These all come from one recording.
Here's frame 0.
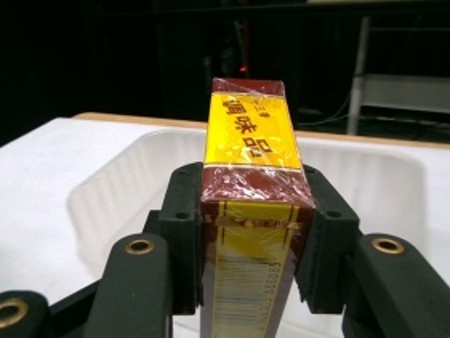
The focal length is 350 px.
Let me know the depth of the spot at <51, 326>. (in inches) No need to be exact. Approximately 2 inches.
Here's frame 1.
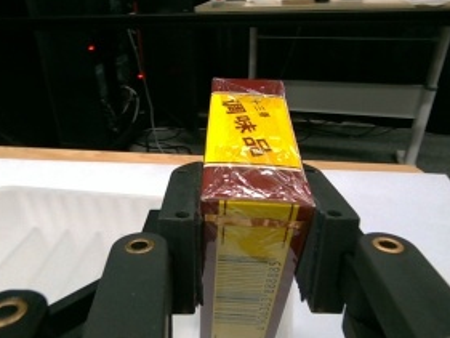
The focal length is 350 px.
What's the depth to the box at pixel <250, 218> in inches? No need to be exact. Approximately 3 inches.
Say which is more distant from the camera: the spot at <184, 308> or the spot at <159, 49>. The spot at <159, 49>.
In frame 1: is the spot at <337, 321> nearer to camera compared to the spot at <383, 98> Yes.
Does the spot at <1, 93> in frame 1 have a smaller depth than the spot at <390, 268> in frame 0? No.
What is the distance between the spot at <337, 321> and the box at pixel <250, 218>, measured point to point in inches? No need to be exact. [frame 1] Approximately 9 inches.
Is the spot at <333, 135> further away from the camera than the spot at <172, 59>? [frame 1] Yes.
